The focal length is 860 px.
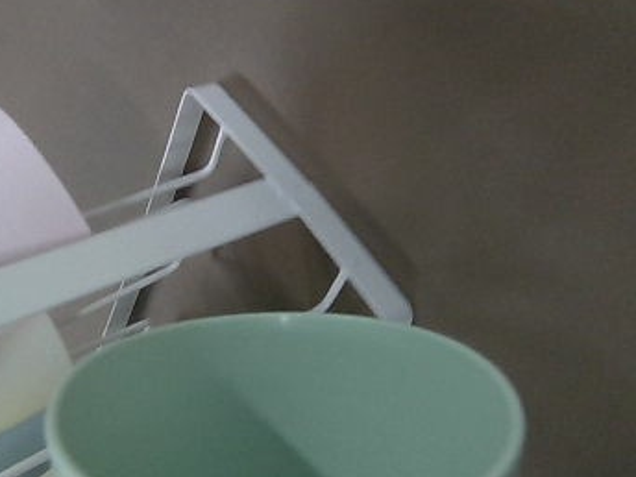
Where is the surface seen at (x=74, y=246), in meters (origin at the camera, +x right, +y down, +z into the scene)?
(-0.078, 0.003, 0.271)

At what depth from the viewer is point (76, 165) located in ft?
1.509

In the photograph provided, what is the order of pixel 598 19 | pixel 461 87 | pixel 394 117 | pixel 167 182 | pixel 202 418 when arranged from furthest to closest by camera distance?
pixel 167 182 > pixel 394 117 > pixel 461 87 > pixel 598 19 > pixel 202 418

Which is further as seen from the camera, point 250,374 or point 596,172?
point 596,172

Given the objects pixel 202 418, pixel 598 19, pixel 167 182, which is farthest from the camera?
pixel 167 182

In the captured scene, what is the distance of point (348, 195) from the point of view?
321 millimetres

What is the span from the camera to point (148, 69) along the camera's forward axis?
389mm

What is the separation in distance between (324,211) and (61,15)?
0.197 meters

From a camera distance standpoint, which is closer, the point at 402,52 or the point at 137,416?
the point at 137,416

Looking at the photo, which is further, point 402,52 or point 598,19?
point 402,52

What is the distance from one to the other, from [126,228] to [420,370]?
0.157m

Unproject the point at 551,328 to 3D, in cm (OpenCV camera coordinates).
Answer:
(7.2, 2.8, 27.4)

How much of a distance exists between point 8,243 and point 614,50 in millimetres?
190

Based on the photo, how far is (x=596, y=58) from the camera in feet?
0.791

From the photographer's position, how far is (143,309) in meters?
0.452

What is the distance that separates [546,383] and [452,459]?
0.469 ft

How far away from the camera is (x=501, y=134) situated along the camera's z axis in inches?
10.57

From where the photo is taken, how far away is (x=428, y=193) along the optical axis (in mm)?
295

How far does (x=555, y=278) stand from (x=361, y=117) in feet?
0.286

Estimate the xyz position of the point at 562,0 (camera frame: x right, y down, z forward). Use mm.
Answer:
(66, -65, 243)

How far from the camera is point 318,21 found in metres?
0.308

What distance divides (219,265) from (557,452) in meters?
0.171

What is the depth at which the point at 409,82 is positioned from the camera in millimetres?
287
